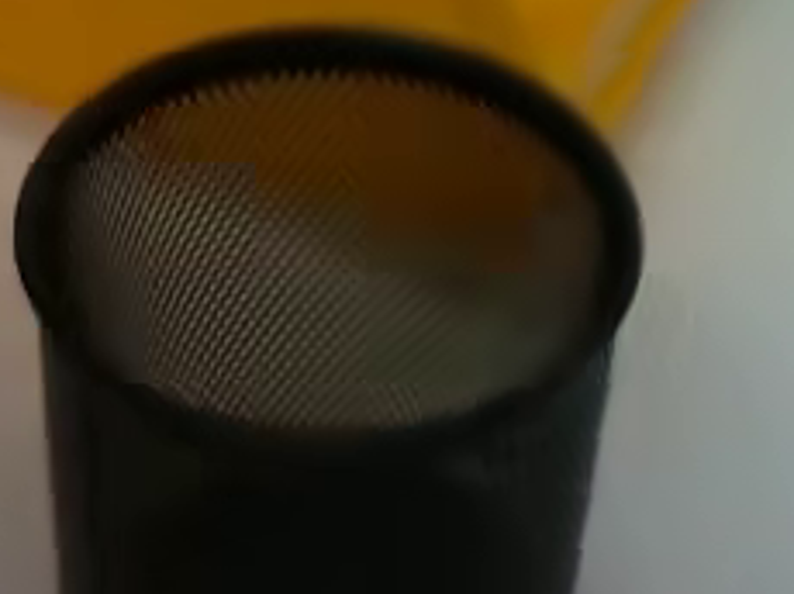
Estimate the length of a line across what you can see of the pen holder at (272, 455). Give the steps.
Physical span ≈ 7.3 cm
Edges: (50, 455), (595, 455)
Span in pixels = 595 − 50 = 545 px
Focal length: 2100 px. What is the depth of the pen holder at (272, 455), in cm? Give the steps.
Depth = focal length × physical span / span in pixels = 2100 × 7.3 / 545 = 28.1 cm
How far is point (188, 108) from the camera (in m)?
0.31
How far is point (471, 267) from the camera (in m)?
0.34
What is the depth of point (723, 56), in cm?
49.7
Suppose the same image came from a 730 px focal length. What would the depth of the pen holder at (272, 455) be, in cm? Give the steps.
Depth = focal length × physical span / span in pixels = 730 × 7.3 / 545 = 9.8 cm
